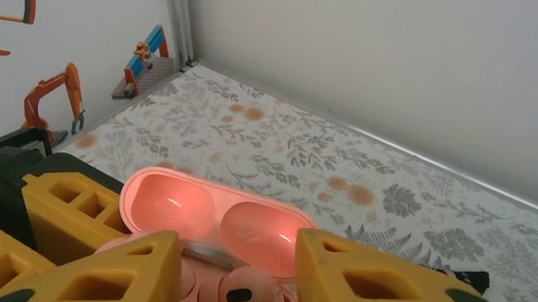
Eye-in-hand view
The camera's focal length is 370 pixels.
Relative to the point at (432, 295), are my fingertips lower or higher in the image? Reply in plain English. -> In the image, the fingertips appear higher than the point at (432, 295).
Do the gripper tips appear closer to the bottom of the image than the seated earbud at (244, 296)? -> No.
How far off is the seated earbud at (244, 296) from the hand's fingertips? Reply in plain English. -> Straight-line range from the fingertips to the seated earbud at (244, 296): 1.2 cm.
